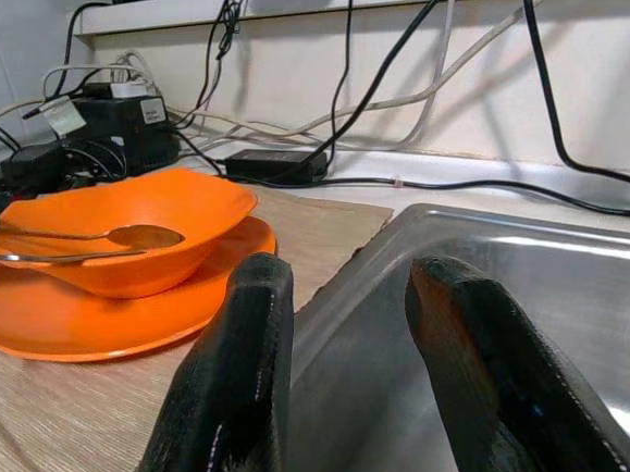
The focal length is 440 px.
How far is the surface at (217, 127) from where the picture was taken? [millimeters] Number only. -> 668
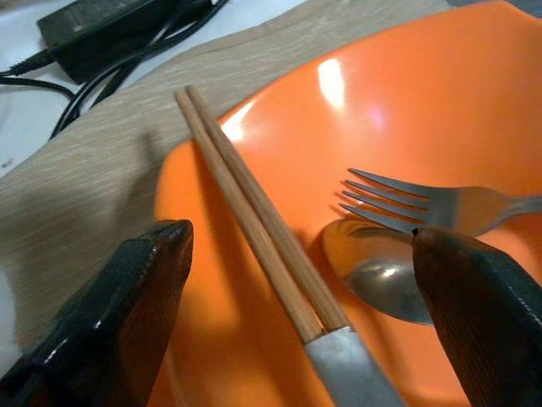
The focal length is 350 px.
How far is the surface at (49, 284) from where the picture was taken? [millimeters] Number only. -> 189
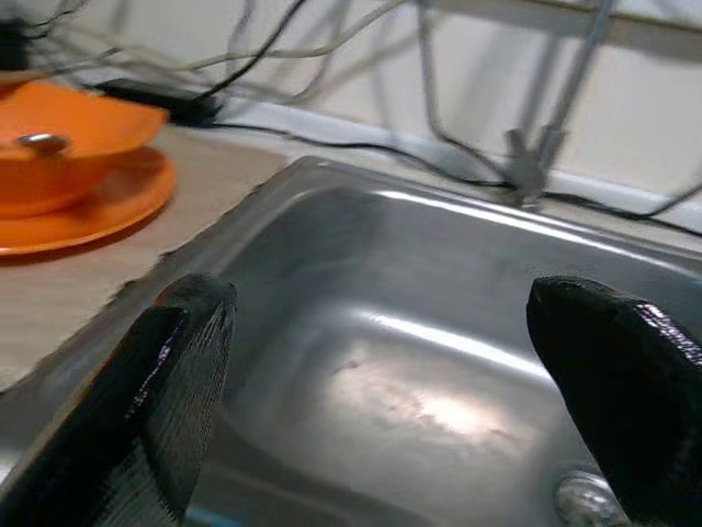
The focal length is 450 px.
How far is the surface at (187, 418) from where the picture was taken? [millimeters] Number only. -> 71
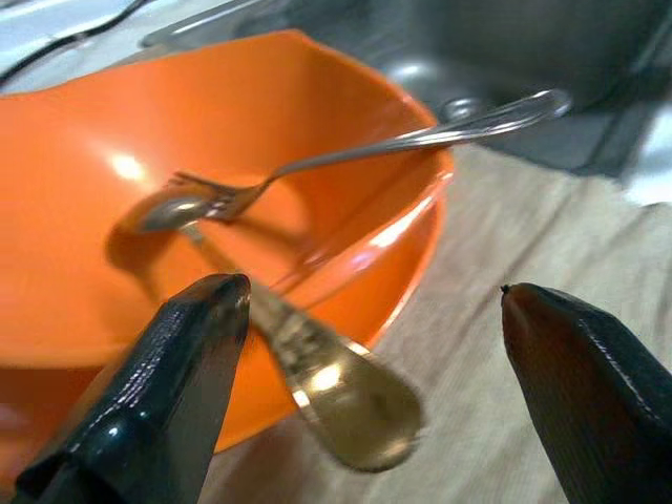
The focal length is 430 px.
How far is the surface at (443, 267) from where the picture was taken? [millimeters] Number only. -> 204
